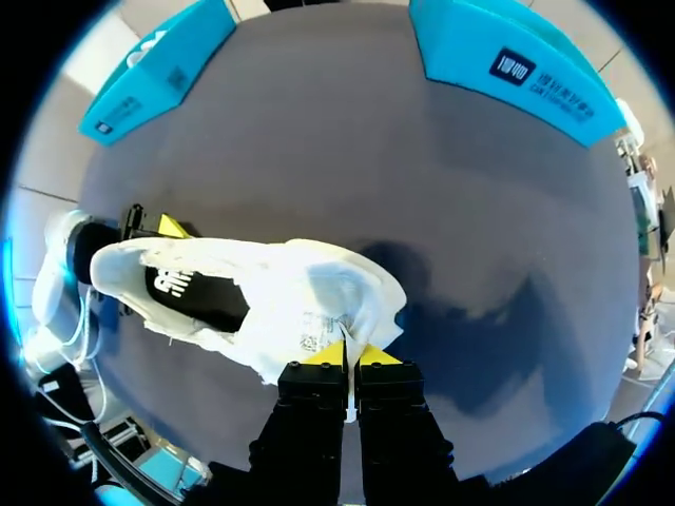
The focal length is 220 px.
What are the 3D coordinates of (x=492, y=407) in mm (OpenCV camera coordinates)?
(173, 183, 188)

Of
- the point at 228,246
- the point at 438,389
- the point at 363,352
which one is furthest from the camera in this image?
the point at 438,389

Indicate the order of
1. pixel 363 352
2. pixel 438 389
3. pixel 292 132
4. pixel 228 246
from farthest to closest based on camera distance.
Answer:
pixel 292 132, pixel 438 389, pixel 228 246, pixel 363 352

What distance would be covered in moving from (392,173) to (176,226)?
0.233 metres

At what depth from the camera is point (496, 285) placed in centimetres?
19.8

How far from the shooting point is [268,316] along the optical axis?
146 mm

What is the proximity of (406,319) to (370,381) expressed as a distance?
0.132 metres

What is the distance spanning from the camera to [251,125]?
0.716ft

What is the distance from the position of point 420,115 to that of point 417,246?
15.7 cm

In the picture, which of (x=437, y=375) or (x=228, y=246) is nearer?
(x=228, y=246)

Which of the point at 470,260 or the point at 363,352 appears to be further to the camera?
the point at 470,260

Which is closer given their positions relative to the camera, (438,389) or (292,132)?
(438,389)

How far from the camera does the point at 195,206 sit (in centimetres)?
21.5

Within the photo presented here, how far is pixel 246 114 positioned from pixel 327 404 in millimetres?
313

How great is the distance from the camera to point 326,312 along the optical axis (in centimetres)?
13.4

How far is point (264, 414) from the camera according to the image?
19.9 centimetres

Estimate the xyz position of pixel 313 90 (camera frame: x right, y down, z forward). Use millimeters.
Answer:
(-49, -214, 218)

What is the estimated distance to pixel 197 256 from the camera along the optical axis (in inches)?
6.81

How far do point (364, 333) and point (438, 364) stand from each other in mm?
133

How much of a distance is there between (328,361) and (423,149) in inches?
8.62

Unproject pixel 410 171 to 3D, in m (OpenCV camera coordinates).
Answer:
(0.060, -0.090, 0.208)

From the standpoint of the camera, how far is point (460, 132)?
20.8 cm

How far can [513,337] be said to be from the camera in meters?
0.193
